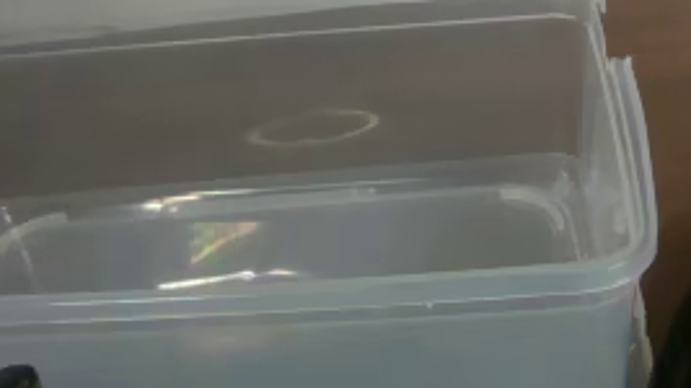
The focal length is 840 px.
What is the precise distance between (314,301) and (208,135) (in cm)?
22.1

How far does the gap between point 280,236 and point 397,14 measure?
11.9 cm

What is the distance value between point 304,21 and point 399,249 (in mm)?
110

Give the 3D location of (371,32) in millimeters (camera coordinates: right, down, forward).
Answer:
(12, -72, 370)

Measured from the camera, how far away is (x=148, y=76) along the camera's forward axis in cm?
40.6

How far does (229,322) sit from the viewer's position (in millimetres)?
230

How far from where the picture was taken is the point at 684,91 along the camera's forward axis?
45.4cm

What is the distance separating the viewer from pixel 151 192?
447 millimetres

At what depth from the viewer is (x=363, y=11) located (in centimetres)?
36.4

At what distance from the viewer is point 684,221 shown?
36.6cm

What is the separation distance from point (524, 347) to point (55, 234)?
28.4 cm

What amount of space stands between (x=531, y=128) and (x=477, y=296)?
20.3cm

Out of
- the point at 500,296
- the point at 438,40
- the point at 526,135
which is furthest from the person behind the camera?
the point at 526,135

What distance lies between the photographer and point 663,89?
0.457 metres

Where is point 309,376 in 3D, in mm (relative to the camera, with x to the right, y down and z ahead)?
(-9, 51, 246)

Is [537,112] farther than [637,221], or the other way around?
[537,112]

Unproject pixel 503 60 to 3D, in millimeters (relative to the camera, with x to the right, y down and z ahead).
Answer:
(71, -59, 367)

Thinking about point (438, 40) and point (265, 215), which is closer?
point (438, 40)

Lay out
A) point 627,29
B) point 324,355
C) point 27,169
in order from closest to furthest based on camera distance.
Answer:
point 324,355
point 27,169
point 627,29

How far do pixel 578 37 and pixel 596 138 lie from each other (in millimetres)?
52

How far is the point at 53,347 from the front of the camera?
0.812 ft

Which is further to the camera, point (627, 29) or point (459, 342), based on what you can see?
point (627, 29)

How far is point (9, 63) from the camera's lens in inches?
16.15
